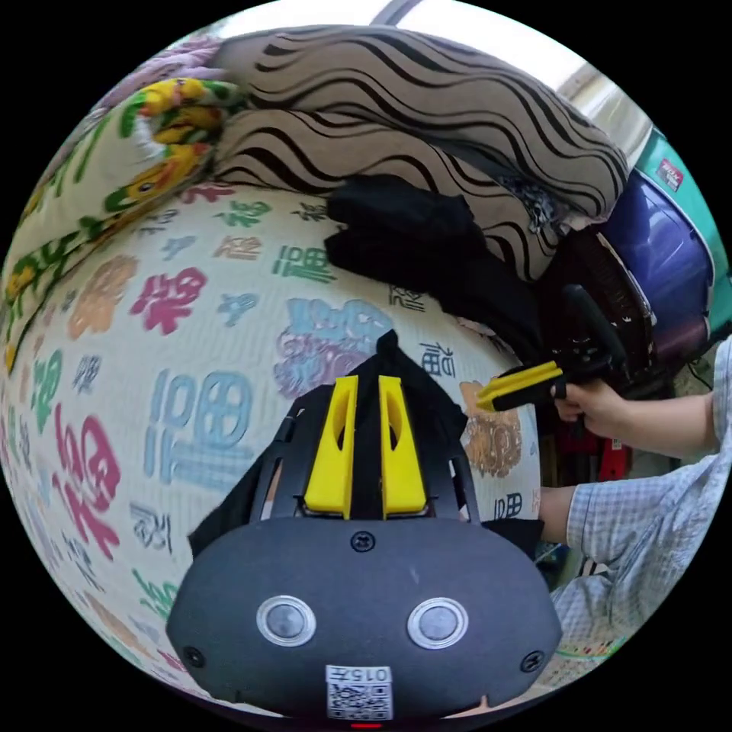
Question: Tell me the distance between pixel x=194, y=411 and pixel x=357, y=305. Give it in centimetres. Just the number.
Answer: 29

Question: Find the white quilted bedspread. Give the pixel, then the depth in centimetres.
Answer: x=191, y=358, 23cm

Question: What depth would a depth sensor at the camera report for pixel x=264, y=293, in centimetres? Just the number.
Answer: 30

